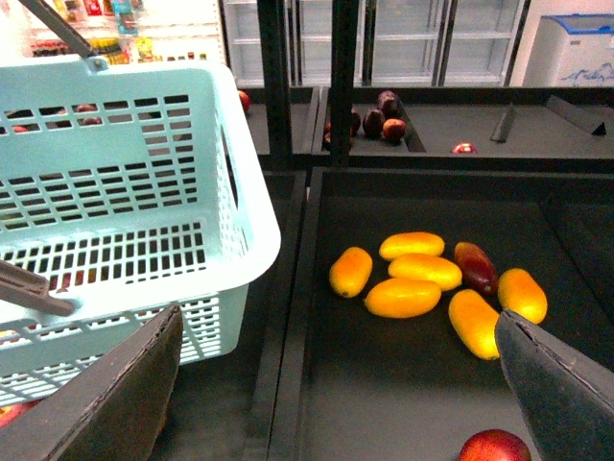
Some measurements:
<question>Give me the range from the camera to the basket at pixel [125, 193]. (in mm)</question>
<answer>453 mm.</answer>
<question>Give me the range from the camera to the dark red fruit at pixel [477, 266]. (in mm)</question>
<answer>647 mm.</answer>
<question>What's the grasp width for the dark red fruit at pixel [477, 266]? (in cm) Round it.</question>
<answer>5 cm.</answer>
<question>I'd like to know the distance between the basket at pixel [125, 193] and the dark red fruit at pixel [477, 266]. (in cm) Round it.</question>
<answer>55 cm.</answer>
